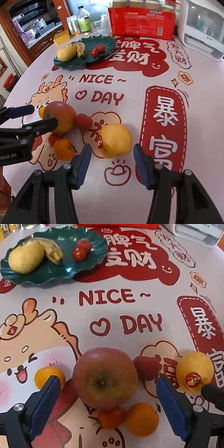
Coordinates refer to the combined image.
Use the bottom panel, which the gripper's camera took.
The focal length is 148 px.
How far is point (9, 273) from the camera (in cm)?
22.1
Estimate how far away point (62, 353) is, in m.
0.190
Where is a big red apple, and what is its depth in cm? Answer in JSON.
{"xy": [105, 377], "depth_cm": 12.7}
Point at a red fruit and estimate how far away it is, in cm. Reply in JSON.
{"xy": [147, 369], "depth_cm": 16.1}
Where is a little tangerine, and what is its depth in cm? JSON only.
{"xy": [110, 417], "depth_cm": 14.1}
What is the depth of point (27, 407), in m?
0.073
